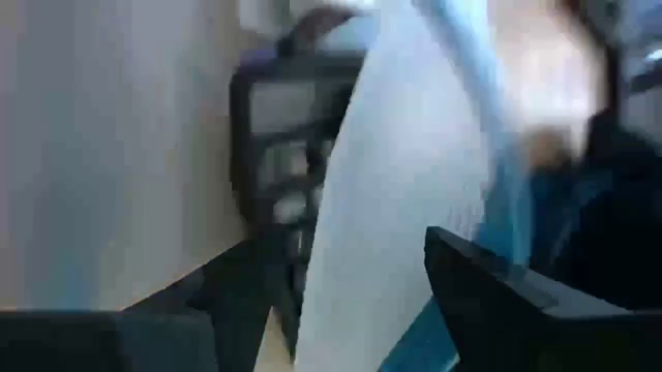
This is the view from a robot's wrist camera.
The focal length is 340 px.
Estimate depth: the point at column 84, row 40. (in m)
The camera is 0.157 meters from the point at column 84, row 40.

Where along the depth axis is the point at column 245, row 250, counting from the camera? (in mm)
About 83 millimeters.

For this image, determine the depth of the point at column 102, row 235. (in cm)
Looks like 15.5 centimeters.

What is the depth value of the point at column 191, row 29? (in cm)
Around 18.5 centimeters.

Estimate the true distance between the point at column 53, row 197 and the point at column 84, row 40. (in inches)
Straight line: 3.0 inches.

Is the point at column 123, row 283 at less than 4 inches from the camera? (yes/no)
no

